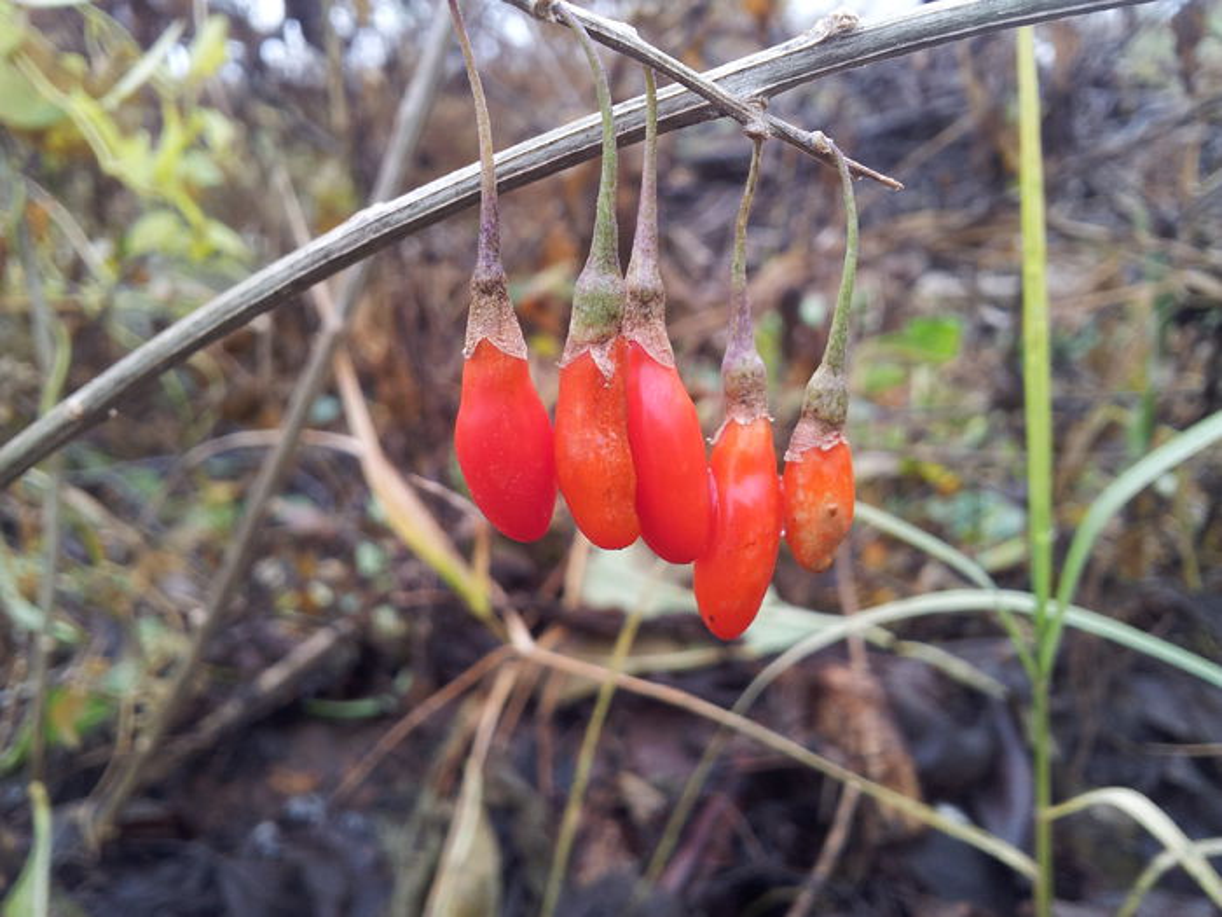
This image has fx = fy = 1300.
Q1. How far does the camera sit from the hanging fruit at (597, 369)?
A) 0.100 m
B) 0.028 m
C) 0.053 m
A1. A)

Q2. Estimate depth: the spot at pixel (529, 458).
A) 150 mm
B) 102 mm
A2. B)

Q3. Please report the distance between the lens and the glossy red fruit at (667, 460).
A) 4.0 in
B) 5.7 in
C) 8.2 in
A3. A)

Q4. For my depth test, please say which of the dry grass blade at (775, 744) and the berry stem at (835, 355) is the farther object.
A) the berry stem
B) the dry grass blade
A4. B)

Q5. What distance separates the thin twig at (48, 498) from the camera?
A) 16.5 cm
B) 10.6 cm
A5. A)

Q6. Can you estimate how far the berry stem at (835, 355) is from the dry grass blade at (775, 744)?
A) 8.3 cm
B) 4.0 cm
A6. A)

